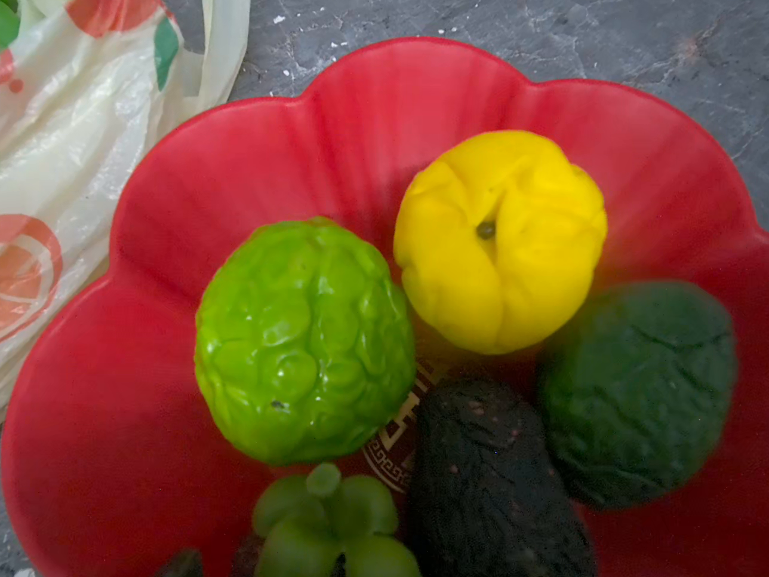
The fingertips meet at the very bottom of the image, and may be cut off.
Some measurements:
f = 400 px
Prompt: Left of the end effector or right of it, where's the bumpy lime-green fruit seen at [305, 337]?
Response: left

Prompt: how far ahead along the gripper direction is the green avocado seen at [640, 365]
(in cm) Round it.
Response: 4 centimeters

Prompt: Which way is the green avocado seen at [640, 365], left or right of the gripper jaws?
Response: right

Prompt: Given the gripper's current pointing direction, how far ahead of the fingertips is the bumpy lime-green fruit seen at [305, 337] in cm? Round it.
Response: 3 centimeters

